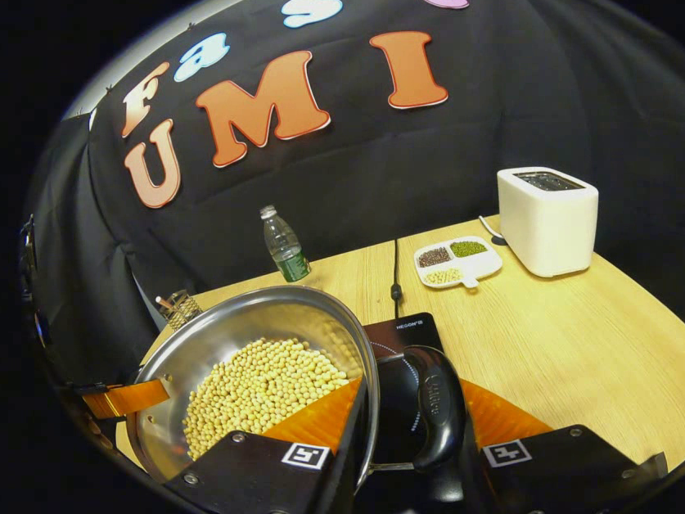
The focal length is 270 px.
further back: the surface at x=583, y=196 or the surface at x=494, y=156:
surface at x=494, y=156
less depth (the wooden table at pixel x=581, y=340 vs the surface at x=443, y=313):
wooden table at pixel x=581, y=340
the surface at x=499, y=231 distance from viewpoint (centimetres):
48.8
